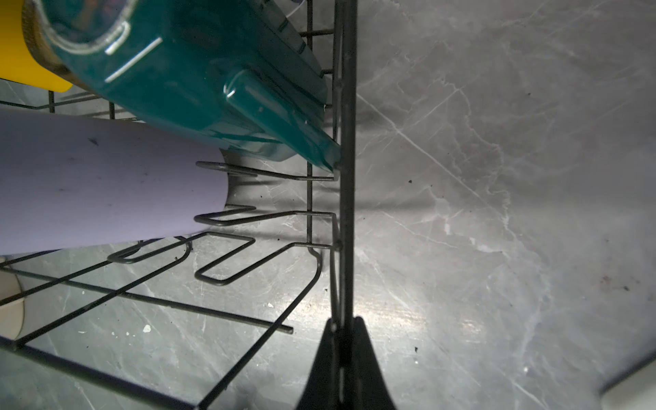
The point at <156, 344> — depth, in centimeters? Roughly 26.7 centimeters
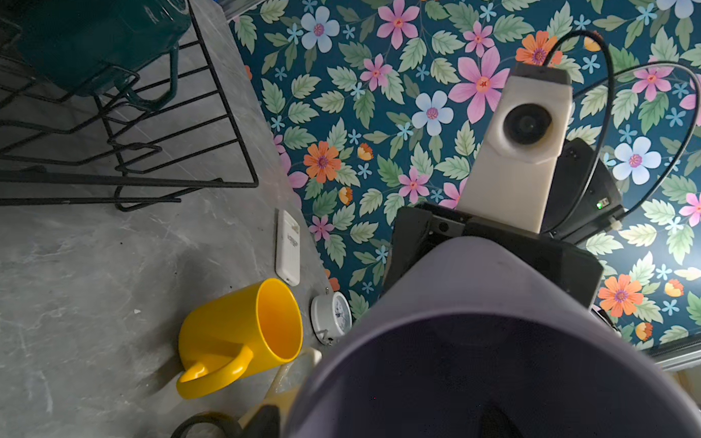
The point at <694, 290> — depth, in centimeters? Roughly 64.2 centimeters
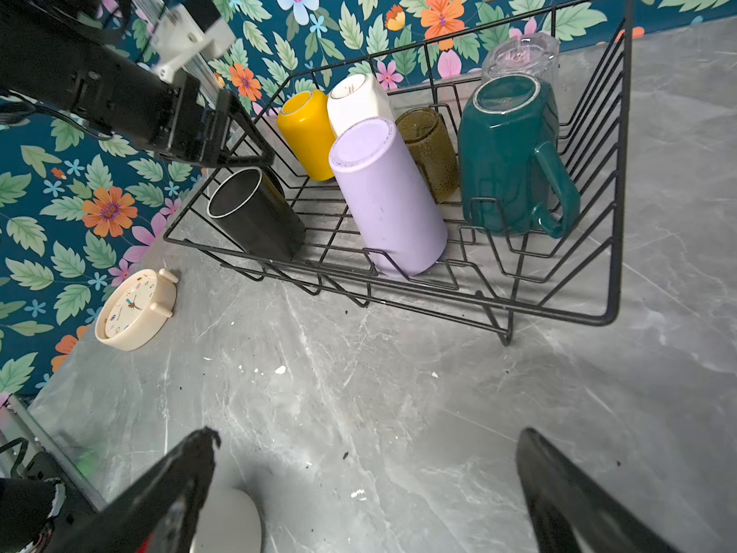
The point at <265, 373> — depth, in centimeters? Roughly 36.5 centimeters
